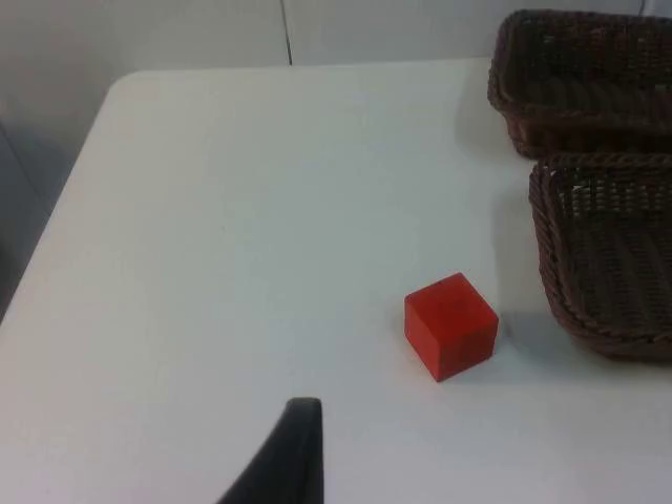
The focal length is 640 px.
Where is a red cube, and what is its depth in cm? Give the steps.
Pixel: (448, 320)
Opposite edges: (430, 285), (471, 366)
Apparent span = sqrt((471 - 430)^2 + (366 - 285)^2) = 91 px
Physical span: about 6.6 cm
Distance from the camera = focal length * physical span / apparent span = 640 * 6.6 / 91 = 46.4 cm
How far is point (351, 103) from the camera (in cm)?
71.7
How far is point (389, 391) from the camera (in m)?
0.469
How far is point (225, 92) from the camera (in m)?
0.745
